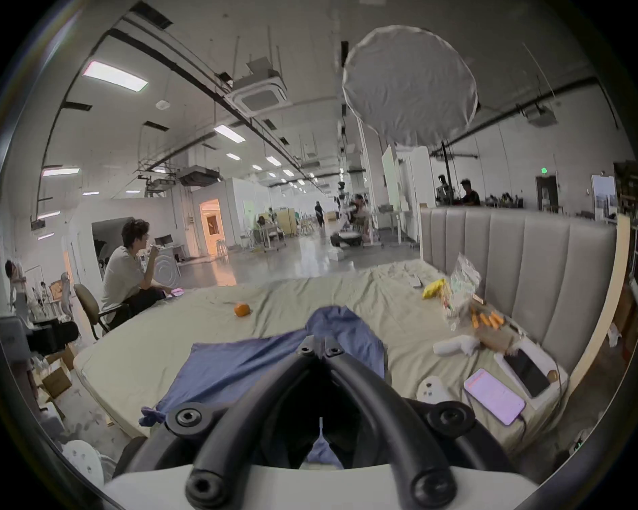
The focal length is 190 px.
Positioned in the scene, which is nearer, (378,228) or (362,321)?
(362,321)

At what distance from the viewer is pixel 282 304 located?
2.904ft

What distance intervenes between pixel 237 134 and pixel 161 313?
190.88 inches

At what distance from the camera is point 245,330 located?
0.683m

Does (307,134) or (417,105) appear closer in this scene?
(417,105)

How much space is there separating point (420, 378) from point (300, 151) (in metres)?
8.384

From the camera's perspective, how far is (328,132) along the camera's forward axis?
6.757 meters

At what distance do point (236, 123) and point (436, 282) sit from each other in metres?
5.605

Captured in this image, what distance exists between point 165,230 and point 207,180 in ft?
8.552

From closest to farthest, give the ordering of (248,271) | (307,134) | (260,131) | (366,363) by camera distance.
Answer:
(366,363) < (248,271) < (260,131) < (307,134)

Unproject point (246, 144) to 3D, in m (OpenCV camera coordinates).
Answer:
(-2.882, -4.402, 6.446)

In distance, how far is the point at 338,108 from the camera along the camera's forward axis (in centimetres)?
573.7

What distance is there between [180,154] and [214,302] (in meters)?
8.056

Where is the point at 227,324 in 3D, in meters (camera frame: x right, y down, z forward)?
(-0.400, 0.305, 0.740)

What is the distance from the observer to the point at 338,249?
3.498 m

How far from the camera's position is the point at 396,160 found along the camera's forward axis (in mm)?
3624

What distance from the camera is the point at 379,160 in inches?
210.24

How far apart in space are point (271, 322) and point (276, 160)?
300.65 inches

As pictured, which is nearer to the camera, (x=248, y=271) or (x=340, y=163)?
(x=248, y=271)

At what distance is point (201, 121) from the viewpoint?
4.722 meters

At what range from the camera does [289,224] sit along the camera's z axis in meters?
6.985

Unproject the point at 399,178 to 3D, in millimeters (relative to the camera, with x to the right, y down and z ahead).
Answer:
(1694, -1618, 3617)

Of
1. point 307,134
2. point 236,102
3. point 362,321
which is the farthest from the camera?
point 307,134
